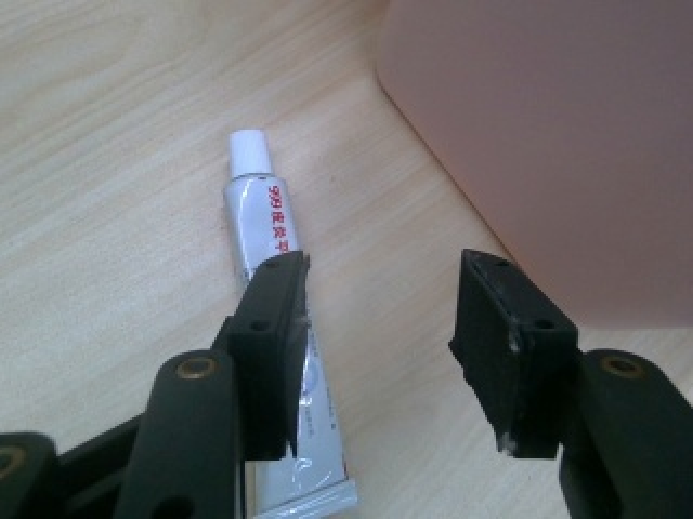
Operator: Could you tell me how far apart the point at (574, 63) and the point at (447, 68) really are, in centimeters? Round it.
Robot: Approx. 5 centimeters
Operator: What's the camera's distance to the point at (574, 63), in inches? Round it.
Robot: Approx. 4 inches
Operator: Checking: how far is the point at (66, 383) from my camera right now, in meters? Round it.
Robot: Approx. 0.15 meters
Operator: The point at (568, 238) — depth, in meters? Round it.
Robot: Approx. 0.16 meters
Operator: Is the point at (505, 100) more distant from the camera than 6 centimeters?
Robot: Yes
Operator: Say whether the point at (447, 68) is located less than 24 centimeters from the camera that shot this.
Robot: Yes
